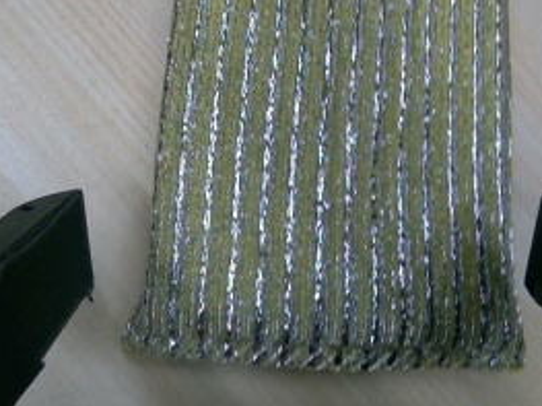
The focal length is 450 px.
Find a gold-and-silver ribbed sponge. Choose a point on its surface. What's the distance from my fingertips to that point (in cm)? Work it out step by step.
Where the fingertips would meet: pixel (302, 203), depth ≈ 11.2 cm
Gold-and-silver ribbed sponge: pixel (330, 266), depth ≈ 11.0 cm
Ahead = object depth - fingertip depth = 11.0 - 11.2 = -0.2 cm
Right of the fingertips ≈ 0.7 cm
Down from the fingertips ≈ 1.6 cm
Distance = sqrt(ahead^2 + right^2 + down^2) = sqrt((-0.2)^2 + 0.7^2 + 1.6^2) = 1.8 cm
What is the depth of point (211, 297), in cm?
10.6
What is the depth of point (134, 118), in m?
0.117
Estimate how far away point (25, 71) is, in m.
0.117
